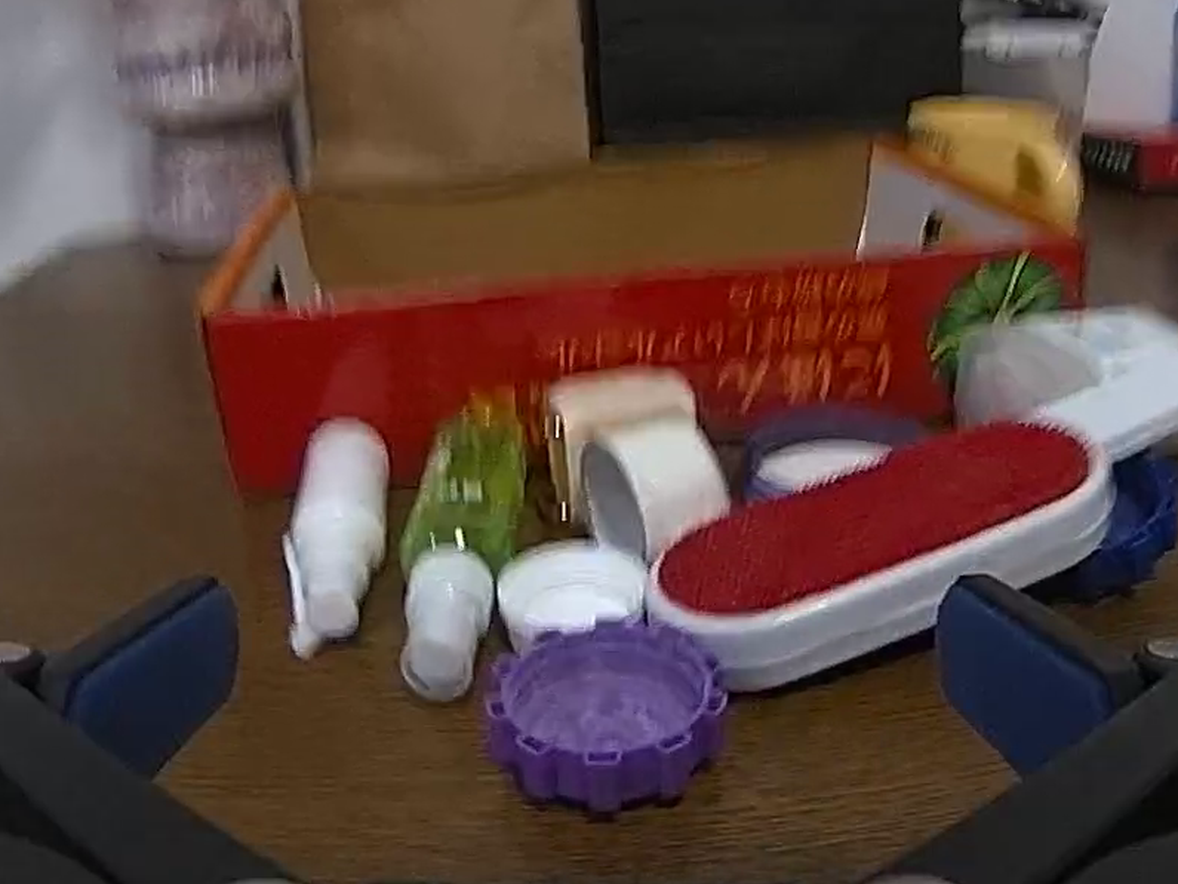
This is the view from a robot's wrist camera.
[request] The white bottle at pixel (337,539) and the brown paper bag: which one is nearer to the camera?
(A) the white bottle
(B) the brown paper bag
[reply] (A) the white bottle
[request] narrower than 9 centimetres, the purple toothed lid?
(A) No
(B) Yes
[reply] (B) Yes
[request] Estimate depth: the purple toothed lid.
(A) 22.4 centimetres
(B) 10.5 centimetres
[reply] (A) 22.4 centimetres
